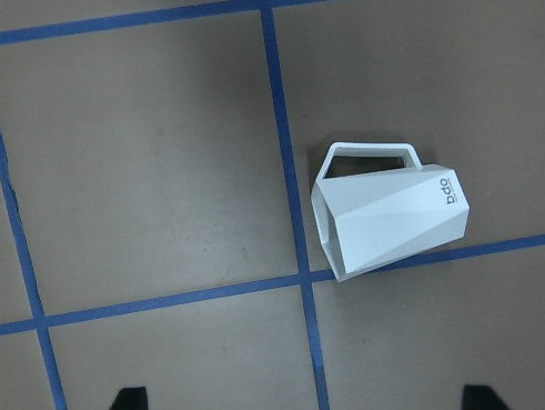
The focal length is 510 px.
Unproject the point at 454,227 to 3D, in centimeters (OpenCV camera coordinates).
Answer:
(14.1, 1.7, 39.9)

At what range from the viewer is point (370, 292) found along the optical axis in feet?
1.523

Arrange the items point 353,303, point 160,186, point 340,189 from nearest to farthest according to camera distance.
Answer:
point 340,189, point 160,186, point 353,303

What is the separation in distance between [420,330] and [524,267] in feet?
0.368

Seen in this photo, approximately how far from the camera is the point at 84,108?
0.420 meters

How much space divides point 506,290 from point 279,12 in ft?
1.055

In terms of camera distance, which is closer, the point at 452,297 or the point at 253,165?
the point at 253,165

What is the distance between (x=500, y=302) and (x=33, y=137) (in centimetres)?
43.7

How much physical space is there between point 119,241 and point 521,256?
0.361 m

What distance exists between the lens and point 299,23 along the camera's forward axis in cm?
42.1

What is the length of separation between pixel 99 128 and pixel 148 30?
0.089 m

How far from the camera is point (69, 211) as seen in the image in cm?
43.2

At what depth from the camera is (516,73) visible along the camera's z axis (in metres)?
0.446

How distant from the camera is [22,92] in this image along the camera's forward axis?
0.414m

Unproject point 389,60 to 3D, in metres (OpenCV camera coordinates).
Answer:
(0.098, -0.121, 0.433)

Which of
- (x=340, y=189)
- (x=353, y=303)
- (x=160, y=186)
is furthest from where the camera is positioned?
(x=353, y=303)

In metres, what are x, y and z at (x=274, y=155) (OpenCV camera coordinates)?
(0.002, -0.042, 0.436)

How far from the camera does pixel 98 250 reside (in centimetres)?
43.9

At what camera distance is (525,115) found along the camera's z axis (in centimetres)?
45.2

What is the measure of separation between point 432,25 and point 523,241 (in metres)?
0.211

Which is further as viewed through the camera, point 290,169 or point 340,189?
point 290,169

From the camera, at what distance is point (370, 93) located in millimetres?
436
